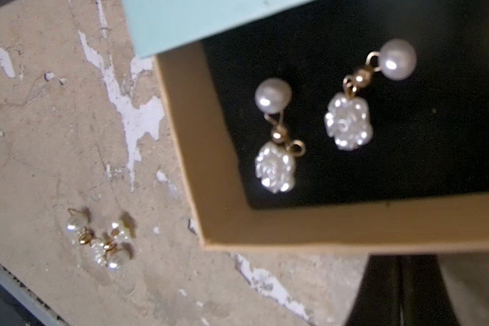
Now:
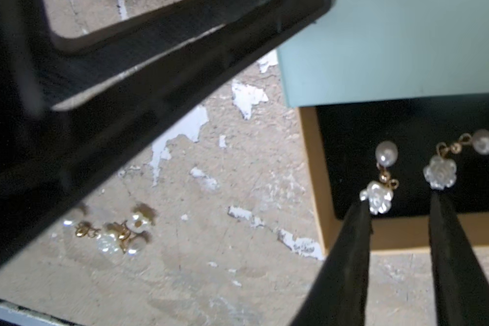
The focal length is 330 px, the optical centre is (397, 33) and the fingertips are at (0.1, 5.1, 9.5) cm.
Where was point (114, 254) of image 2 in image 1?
[110, 268]
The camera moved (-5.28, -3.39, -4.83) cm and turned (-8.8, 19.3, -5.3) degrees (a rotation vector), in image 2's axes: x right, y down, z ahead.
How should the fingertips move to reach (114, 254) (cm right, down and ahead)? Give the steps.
Same point in image 1: (110, 268)
Lens distortion: small
Corrected for the turn = (110, 268) rotated by (8.8, -19.3, 5.3) degrees = (-151, 248)
Parallax in x = -151 - 114 = -265 px
Pixels from centre = -151 - 397 = -548 px
Depth = (focal length * move right - pixels from centre * move ahead) / parallax = (330 * (-5.28) - (-548) * (-4.83)) / (-265) = (-1742.4 - 2646.84) / (-265) = -4389.24 / (-265) = 16.6 cm
Right of the camera ≈ -14.3 cm
Down from the camera ≈ 10.4 cm
From the fingertips = (right, down, depth) - fingertips = (-14.3, 10.4, 16.6) - (0.1, 5.1, 9.5) = (-14.4, 5.3, 7.1) cm
If I closed now, would that point be between the fingertips? no
